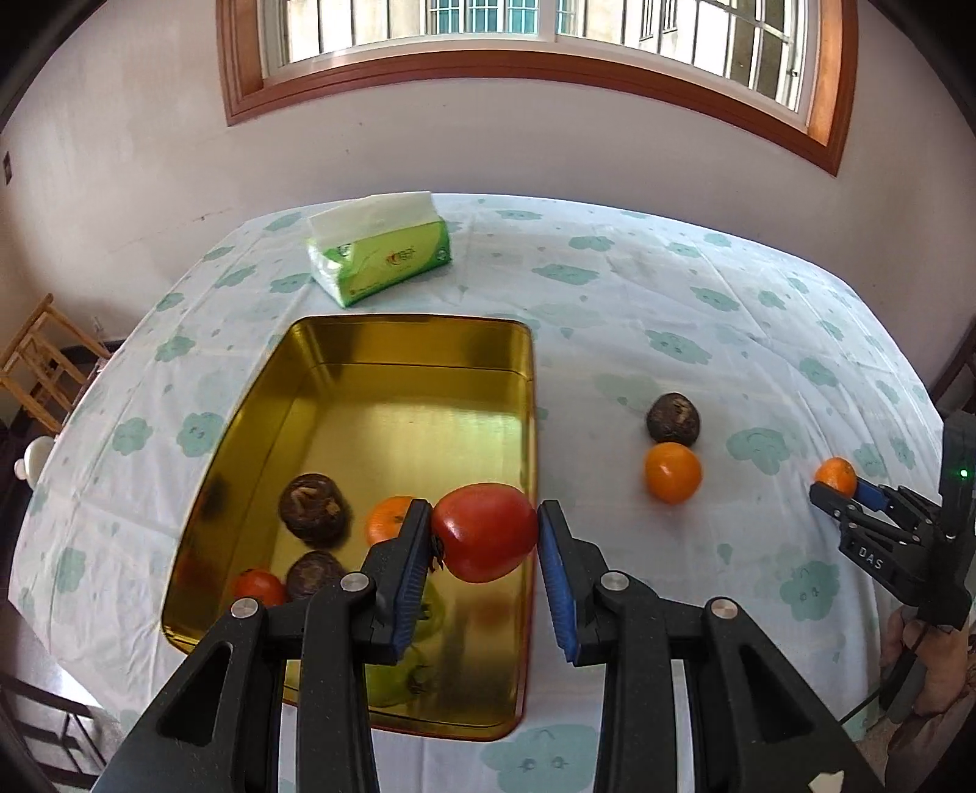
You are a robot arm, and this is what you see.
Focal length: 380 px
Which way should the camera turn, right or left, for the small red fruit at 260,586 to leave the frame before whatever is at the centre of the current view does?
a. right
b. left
a
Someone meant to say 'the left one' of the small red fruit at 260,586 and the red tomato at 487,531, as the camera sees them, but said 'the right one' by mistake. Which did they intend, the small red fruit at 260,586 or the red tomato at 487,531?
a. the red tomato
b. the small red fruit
b
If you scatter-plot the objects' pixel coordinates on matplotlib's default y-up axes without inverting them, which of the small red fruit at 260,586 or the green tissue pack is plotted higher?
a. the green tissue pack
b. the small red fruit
b
